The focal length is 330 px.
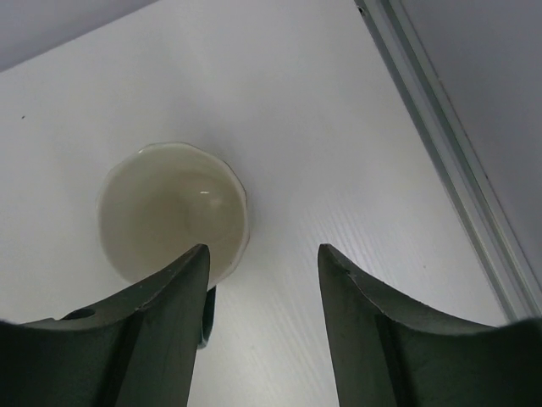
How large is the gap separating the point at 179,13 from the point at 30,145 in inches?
6.91

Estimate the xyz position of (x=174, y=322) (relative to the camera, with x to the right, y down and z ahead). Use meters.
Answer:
(-0.027, 0.033, 0.093)

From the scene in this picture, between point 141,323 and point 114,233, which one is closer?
point 141,323

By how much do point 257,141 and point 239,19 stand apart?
4.35 inches

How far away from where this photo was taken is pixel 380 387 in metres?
0.069

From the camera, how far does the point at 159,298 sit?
8.6cm

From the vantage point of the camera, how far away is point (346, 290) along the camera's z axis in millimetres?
97

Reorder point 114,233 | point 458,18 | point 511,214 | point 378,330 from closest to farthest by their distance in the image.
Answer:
point 378,330
point 114,233
point 458,18
point 511,214

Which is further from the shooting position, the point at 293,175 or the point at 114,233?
the point at 293,175

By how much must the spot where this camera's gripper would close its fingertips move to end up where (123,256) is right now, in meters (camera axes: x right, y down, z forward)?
(-0.076, 0.007, 0.030)

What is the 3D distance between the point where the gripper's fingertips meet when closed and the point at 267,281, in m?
0.138

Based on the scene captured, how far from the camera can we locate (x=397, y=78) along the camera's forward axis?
29.1 centimetres

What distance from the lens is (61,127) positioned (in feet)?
0.948

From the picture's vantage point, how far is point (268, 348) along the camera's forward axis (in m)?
0.278

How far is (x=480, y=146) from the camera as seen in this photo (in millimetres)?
299

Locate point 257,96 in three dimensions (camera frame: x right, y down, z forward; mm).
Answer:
(-11, -96, 289)

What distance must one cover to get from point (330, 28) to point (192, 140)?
6.17 inches

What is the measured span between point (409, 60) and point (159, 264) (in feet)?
0.889

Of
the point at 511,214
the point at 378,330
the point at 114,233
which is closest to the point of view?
the point at 378,330

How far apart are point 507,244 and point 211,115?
281 mm

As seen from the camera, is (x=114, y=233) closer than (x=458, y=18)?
Yes

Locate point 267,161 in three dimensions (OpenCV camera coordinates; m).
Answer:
(-0.003, -0.038, 0.286)

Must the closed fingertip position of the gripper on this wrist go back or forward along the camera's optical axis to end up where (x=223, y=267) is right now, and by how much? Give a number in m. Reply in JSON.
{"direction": "forward", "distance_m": 0.032}

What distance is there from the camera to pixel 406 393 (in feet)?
0.205

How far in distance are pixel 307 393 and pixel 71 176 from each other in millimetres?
274

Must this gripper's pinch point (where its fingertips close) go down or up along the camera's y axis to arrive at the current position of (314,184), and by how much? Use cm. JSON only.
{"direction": "up", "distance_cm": 3.9}

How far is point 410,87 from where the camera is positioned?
0.291m
